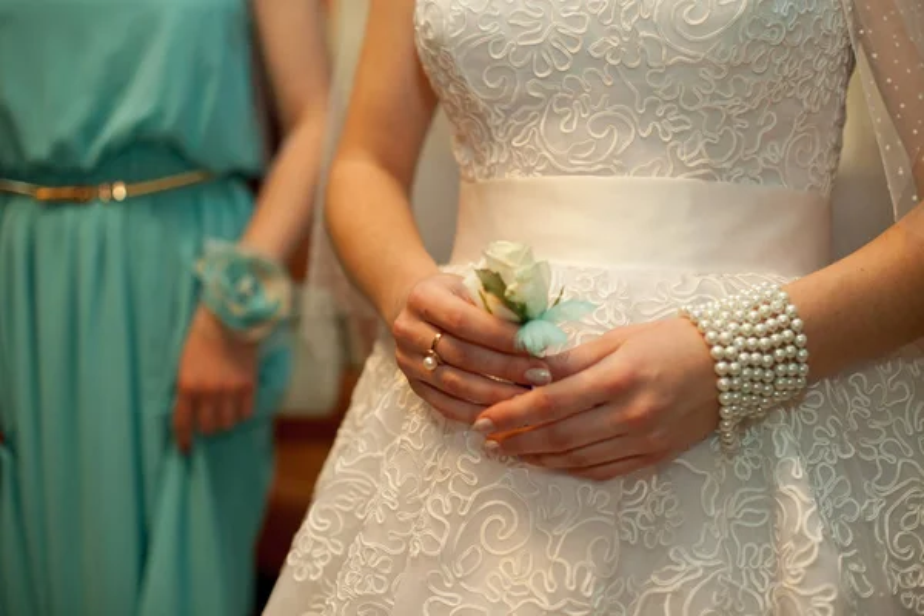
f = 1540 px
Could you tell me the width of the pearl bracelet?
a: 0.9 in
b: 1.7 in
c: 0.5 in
b
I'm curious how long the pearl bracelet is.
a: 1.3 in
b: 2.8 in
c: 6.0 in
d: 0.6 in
b
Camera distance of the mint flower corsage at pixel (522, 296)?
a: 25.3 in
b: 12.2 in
a
